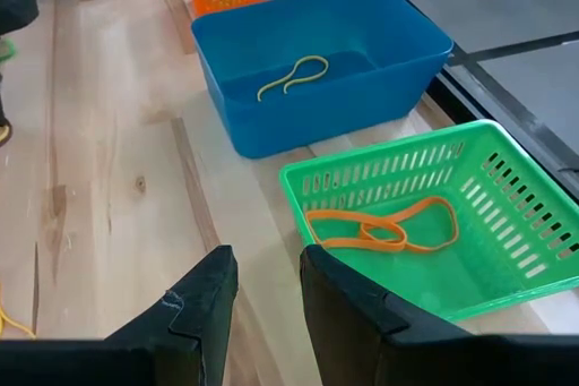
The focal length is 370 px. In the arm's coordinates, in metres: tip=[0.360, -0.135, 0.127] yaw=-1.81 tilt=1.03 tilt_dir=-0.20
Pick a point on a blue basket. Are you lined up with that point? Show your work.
Blue basket: pixel (383, 46)
Where the gripper would land if lowered vertically: (269, 373)
Error right in the image: about 0.124 m
Error up in the image: about 0.281 m
Image right, in the arm's axes = (cos(yaw), sin(yaw)) = (cos(-1.81), sin(-1.81)) = (-0.237, -0.972)
Image up, in the arm's axes = (-sin(yaw), cos(yaw)) = (0.972, -0.237)
Move = error right * image right + error up * image up = 0.124 * (-0.237, -0.972) + 0.281 * (0.972, -0.237) = (0.244, -0.187) m
Goal = tip + move = (0.360, -0.135) + (0.244, -0.187) = (0.604, -0.322) m
Length of the move = sqrt(0.244^2 + (-0.187)^2) = 0.307 m
Lined up (within 0.02 m)? 0.307 >= 0.02, so no
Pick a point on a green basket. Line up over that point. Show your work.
Green basket: pixel (523, 256)
Where the gripper would land if lowered vertically: (269, 373)
Error right in the image: about 0.162 m
Error up in the image: about 0.062 m
Image right, in the arm's axes = (cos(yaw), sin(yaw)) = (cos(-1.81), sin(-1.81)) = (-0.237, -0.972)
Image up, in the arm's axes = (-sin(yaw), cos(yaw)) = (0.972, -0.237)
Move = error right * image right + error up * image up = 0.162 * (-0.237, -0.972) + 0.062 * (0.972, -0.237) = (0.022, -0.172) m
Goal = tip + move = (0.360, -0.135) + (0.022, -0.172) = (0.382, -0.307) m
Length of the move = sqrt(0.022^2 + (-0.172)^2) = 0.173 m
Already lined up (within 0.02 m)? 0.173 >= 0.02, so no
